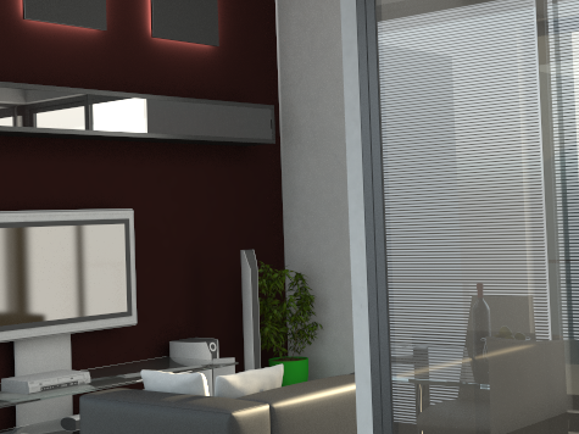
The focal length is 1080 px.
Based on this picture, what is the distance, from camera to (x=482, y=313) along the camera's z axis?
8.26 feet

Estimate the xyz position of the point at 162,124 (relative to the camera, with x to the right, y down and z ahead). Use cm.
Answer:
(-89, -65, 760)

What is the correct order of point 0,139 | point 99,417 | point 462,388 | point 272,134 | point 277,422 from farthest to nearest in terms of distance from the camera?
point 272,134, point 0,139, point 99,417, point 277,422, point 462,388

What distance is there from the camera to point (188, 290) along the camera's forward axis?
8158mm

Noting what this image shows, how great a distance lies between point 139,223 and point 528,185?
18.5 ft

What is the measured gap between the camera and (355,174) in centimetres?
275

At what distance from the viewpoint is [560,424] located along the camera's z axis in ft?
7.85

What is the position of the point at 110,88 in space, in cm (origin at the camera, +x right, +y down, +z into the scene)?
(-126, -91, 764)

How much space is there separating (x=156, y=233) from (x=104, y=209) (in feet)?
1.68

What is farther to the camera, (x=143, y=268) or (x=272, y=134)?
(x=272, y=134)

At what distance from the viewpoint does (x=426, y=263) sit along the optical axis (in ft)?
8.59

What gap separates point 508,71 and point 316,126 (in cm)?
630

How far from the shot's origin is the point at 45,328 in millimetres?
6956

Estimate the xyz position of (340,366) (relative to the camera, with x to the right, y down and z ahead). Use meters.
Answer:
(0.41, 1.18, 8.62)

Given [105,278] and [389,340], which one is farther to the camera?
[105,278]

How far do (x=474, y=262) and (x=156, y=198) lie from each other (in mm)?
5606

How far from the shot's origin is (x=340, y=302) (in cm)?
860

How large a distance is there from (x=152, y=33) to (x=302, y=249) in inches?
85.6

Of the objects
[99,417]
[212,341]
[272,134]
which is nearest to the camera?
[99,417]

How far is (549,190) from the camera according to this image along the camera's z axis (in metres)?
2.40

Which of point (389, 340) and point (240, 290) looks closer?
point (389, 340)

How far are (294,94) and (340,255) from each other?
1.39 meters

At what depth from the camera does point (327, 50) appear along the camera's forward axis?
8642 millimetres
